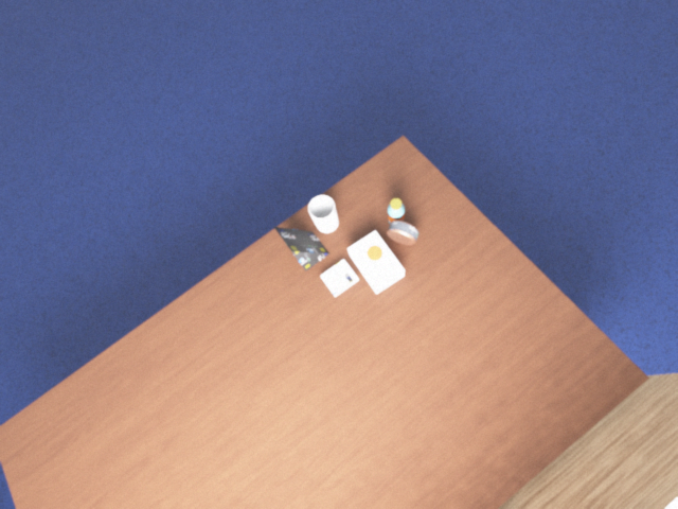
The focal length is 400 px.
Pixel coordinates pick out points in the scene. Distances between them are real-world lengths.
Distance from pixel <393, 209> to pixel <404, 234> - 76 mm
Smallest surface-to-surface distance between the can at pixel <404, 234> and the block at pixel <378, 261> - 25 mm
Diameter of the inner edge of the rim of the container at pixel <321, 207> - 69 mm
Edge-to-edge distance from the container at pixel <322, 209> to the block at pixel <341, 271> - 102 mm
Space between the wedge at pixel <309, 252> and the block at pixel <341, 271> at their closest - 45 mm
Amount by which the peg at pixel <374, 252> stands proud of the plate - 9 mm
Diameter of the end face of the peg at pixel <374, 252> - 45 mm
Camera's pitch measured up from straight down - 21 degrees
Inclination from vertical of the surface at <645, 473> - 0 degrees
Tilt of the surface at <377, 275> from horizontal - 0 degrees
